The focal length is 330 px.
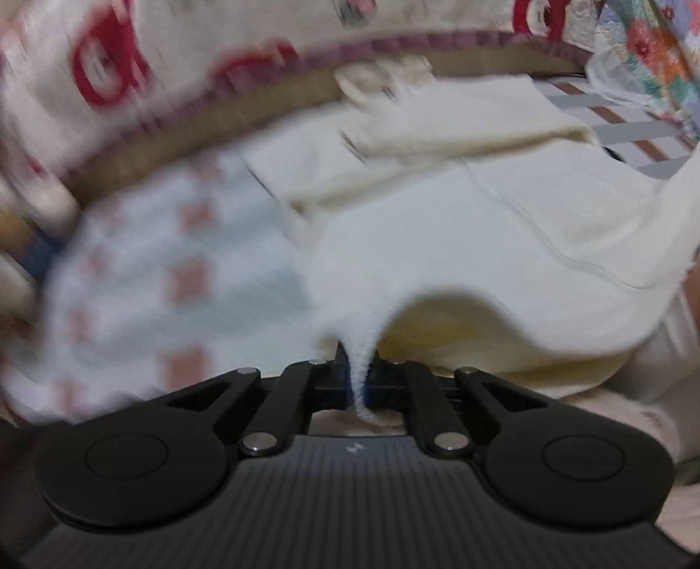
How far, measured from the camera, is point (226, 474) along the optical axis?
4.9 centimetres

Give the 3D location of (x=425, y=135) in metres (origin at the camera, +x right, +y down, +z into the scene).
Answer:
(0.114, -0.217, 0.480)

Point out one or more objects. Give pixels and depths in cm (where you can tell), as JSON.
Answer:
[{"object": "patterned quilt", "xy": [228, 39], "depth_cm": 44.8}, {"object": "cream garment", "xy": [481, 244]}, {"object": "sleeve", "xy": [460, 131], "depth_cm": 46.9}]

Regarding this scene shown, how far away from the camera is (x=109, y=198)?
0.619 meters

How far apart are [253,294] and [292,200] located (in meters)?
0.138

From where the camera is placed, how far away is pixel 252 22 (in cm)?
43.5

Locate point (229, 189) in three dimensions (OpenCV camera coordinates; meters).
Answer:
(-0.206, -0.138, 0.505)

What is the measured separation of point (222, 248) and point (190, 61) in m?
0.379

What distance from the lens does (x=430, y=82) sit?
22.28 inches

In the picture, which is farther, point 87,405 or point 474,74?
point 474,74

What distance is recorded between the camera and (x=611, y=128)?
0.457m

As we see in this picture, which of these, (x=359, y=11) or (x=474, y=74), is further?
(x=474, y=74)

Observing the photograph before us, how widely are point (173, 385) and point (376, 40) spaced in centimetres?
65.3

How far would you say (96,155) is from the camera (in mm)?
527

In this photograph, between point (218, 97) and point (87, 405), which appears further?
point (218, 97)

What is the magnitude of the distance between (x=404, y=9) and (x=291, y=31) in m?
0.218

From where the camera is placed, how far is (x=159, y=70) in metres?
0.432

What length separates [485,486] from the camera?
0.047 metres
